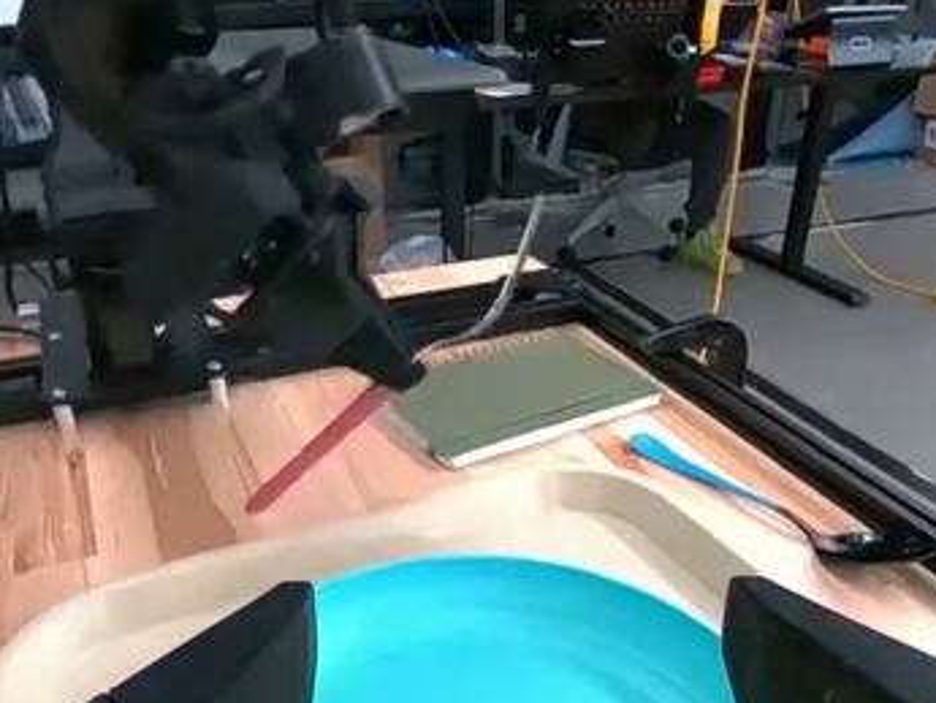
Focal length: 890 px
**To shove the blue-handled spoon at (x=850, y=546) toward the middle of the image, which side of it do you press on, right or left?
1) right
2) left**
1

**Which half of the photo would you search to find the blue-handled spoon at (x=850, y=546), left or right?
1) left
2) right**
2

